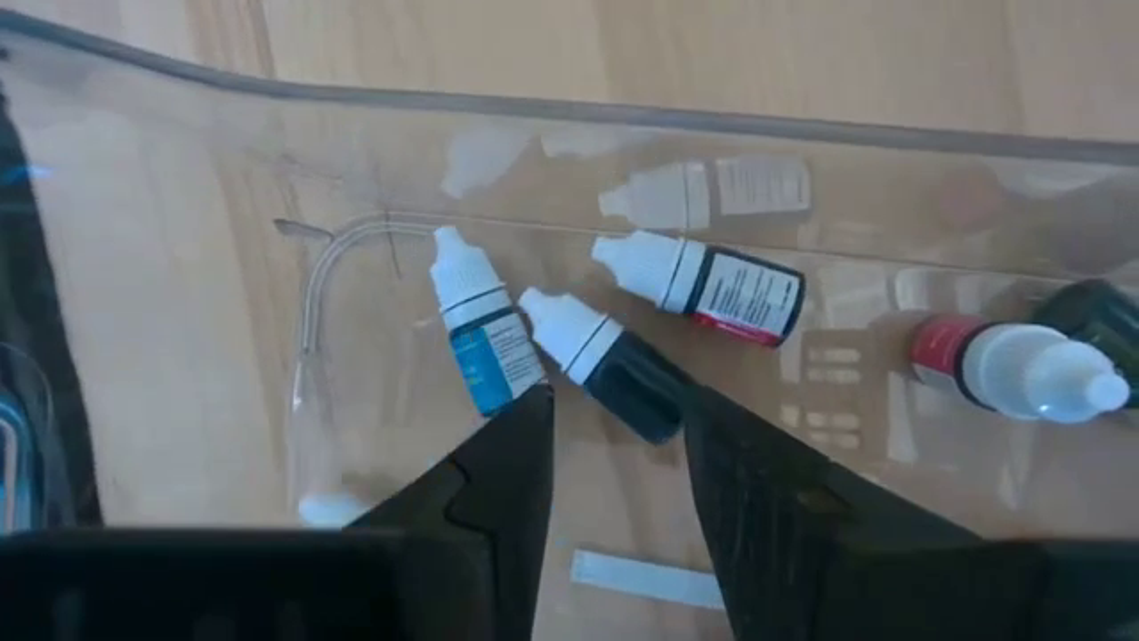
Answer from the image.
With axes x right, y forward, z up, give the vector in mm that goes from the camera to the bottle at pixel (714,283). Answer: (32, 125, 8)
